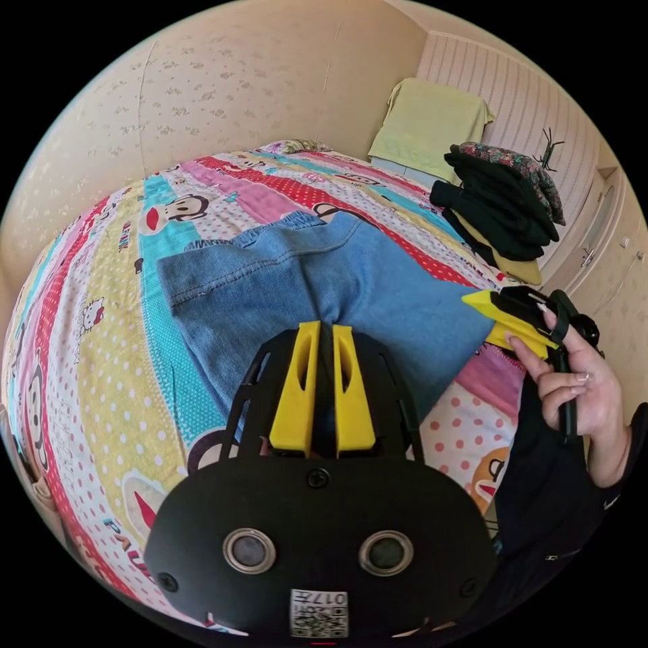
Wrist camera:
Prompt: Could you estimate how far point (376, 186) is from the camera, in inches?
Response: ~27.1 inches.

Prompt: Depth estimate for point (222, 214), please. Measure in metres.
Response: ~0.364 metres.

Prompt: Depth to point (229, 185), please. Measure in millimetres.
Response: ~504 millimetres.

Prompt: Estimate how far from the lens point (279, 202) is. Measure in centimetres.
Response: ~43.0 centimetres.

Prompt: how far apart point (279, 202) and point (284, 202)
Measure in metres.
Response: ~0.014 metres.

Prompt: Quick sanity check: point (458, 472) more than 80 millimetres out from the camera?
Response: Yes.

